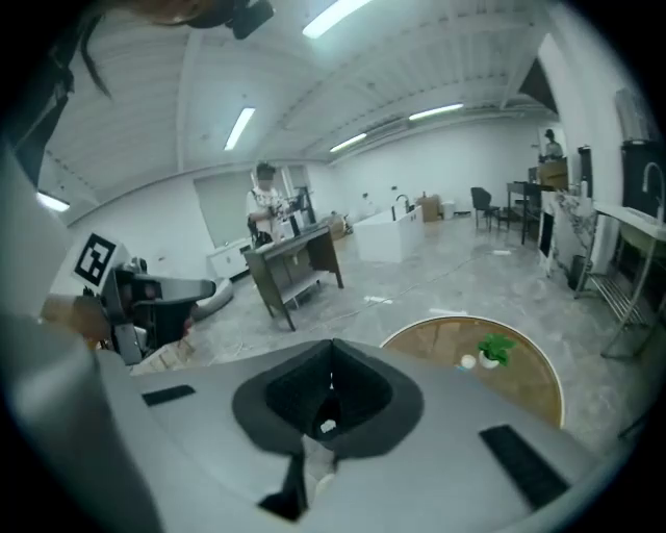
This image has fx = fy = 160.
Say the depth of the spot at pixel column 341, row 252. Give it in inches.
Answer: 117
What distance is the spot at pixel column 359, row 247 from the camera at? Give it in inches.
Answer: 90
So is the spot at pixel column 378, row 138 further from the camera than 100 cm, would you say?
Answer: yep
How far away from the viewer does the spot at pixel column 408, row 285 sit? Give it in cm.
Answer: 144
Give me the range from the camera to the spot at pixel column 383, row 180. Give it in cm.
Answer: 432
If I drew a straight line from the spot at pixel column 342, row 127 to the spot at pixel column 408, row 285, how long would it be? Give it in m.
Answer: 3.92
